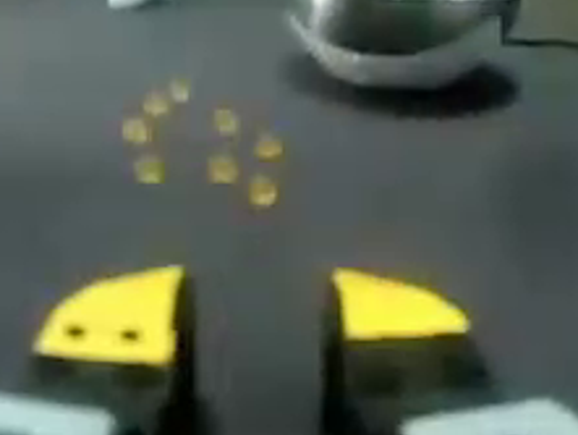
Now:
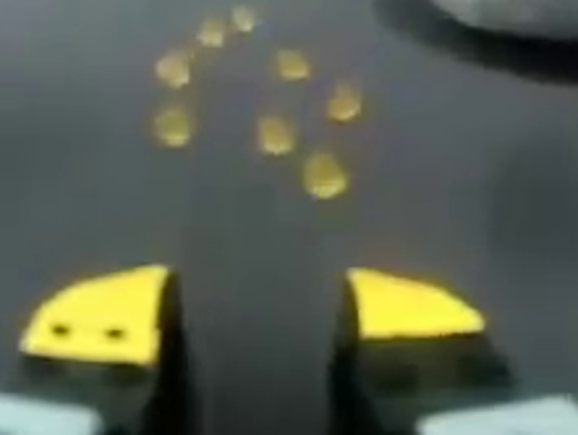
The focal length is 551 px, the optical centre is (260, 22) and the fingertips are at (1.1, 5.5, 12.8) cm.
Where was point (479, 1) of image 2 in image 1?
[362, 64]
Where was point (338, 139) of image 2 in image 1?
[269, 171]
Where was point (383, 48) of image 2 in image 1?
[291, 105]
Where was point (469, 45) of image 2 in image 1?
[359, 98]
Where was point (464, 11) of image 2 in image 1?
[350, 74]
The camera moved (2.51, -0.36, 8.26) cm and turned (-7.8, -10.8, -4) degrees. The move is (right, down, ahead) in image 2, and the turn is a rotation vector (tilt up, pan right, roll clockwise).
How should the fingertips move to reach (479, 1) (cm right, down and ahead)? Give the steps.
Same point in image 1: (362, 64)
Lens distortion: too large to triangulate
Depth by eye: about 28.5 cm
Right of the camera: about 12.0 cm
Down from the camera: about -1.2 cm
From the fingertips = (right, down, depth) - fingertips = (12.0, -1.2, 28.5) - (1.1, 5.5, 12.8) = (10.9, -6.7, 15.7) cm
Between the fingers? no
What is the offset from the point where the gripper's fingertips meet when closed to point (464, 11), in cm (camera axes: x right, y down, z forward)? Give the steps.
Same point in image 1: (350, 74)
Lens distortion: small
With the camera's turn undone = (350, 74) rotated by (7.8, 10.8, 4) degrees = (459, 10)
Shift in x = 459 - 464 = -5 px, too small to triangulate
Depth by eye: about 30.3 cm
Right of the camera: about 11.8 cm
Down from the camera: about -0.6 cm
From the fingertips = (right, down, depth) - fingertips = (11.8, -0.6, 30.3) - (1.1, 5.5, 12.8) = (10.7, -6.1, 17.5) cm
Between the fingers? no
